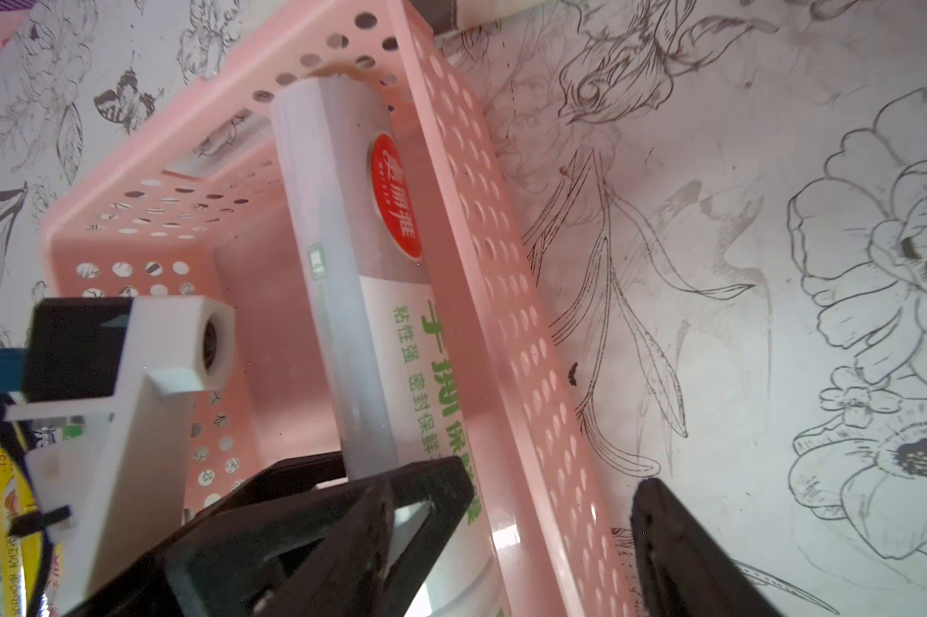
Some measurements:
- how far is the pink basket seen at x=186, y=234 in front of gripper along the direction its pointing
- 0.172 m
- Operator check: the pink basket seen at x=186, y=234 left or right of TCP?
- left
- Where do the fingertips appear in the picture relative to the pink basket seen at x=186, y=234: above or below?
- below
